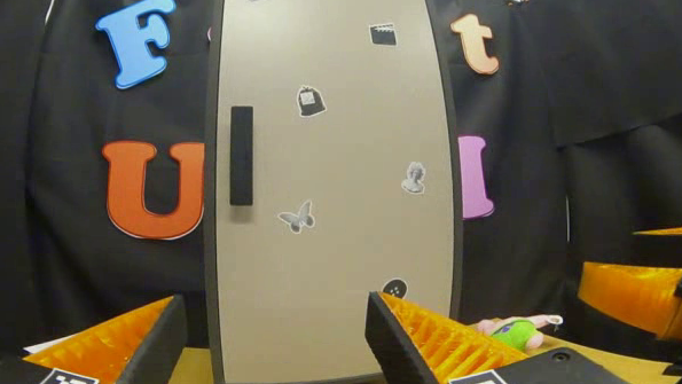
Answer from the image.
- Between the spot at pixel (x=63, y=233) and the spot at pixel (x=291, y=57), what's closest to the camera?
= spot at pixel (x=291, y=57)
- Now find how far the spot at pixel (x=537, y=9) is from the spot at pixel (x=144, y=22). Answer in centimeters. Just the number.
= 158.1
- Let me know the depth of the spot at pixel (x=144, y=22). Answer in centimeters. Just the number.
= 89.8
- How far does the spot at pixel (x=573, y=99) lie from the point of view of this shot? Answer in centimeters. Just the number.
= 119.8
- Which of these two is further from the camera: the spot at pixel (x=537, y=9), the spot at pixel (x=252, y=210)?
= spot at pixel (x=537, y=9)
- I'd like the distance from the camera to the spot at pixel (x=26, y=61). Answer in centimeters. Just the number.
= 67.5
- Give the 3D distance separating the spot at pixel (x=573, y=99) and the spot at pixel (x=63, y=233). Answer in centimeters. Just the number.
= 178.8
